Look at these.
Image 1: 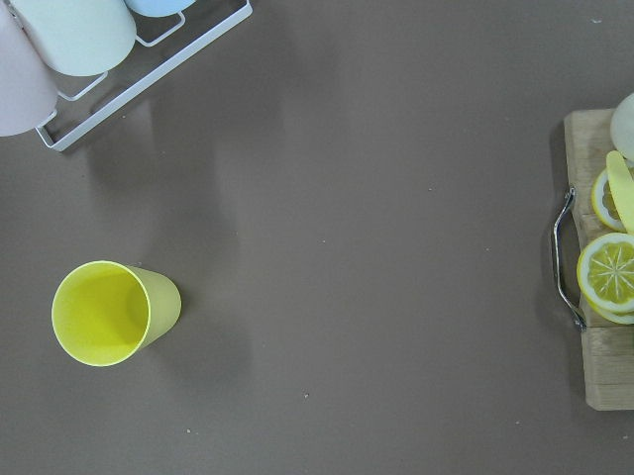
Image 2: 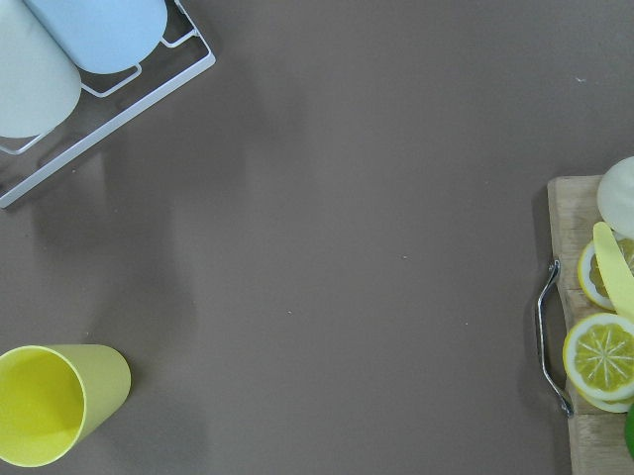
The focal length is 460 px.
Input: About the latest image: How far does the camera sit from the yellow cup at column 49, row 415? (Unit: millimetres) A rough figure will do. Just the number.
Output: 335
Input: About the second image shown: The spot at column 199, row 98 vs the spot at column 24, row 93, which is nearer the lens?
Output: spot at column 24, row 93
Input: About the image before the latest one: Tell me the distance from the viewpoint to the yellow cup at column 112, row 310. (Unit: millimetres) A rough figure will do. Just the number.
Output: 386
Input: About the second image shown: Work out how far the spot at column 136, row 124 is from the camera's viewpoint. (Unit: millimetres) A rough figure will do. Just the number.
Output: 388
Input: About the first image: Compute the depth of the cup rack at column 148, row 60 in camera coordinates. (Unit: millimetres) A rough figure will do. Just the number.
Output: 422
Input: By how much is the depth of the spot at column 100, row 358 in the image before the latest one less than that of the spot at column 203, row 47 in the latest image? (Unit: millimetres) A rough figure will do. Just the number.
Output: 53
